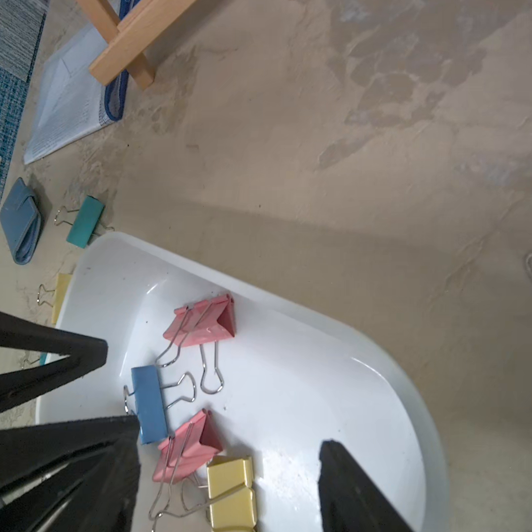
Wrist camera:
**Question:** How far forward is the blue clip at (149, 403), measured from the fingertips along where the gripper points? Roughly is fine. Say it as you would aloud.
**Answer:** one hundred twenty millimetres

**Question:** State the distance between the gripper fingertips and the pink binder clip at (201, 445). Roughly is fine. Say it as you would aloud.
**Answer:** one hundred thirty-one millimetres

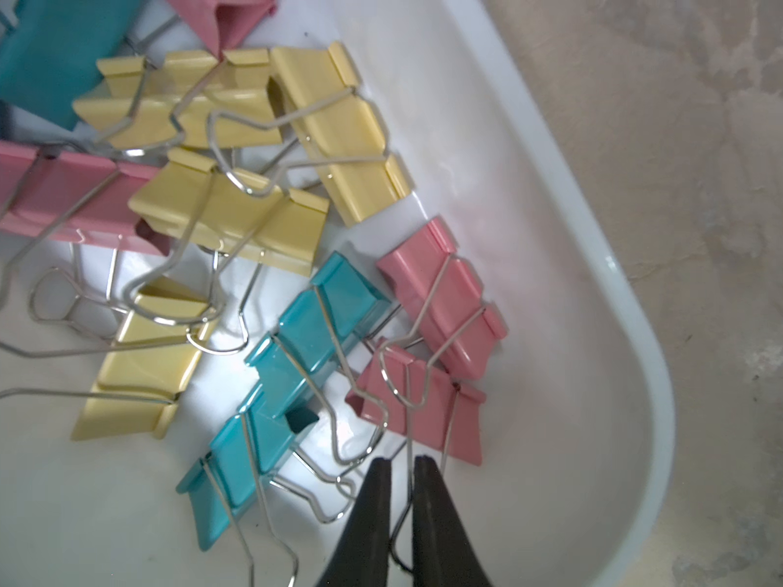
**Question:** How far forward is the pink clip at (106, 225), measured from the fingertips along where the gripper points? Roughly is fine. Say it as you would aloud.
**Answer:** thirty-six millimetres

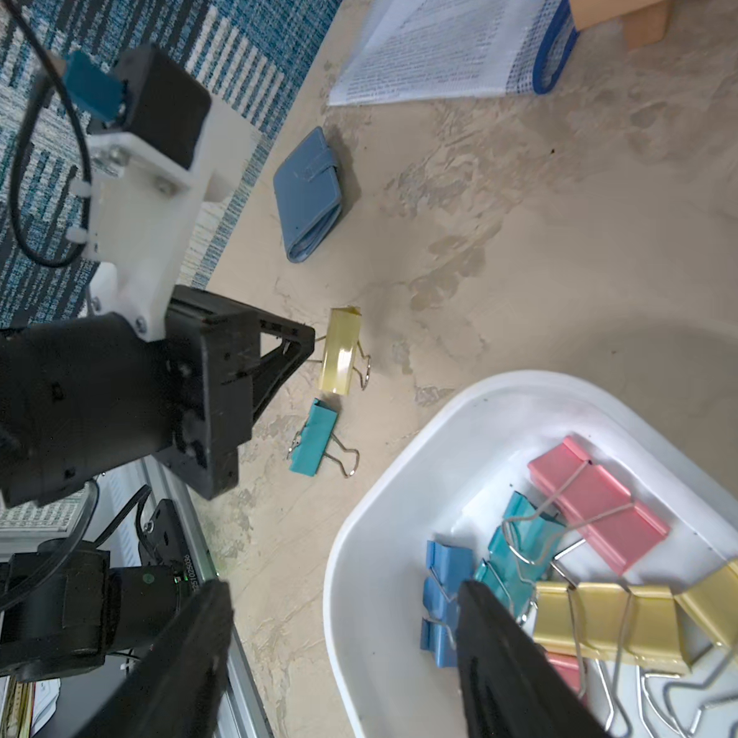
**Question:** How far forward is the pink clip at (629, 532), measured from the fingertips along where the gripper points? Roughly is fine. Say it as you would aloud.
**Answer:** sixty-four millimetres

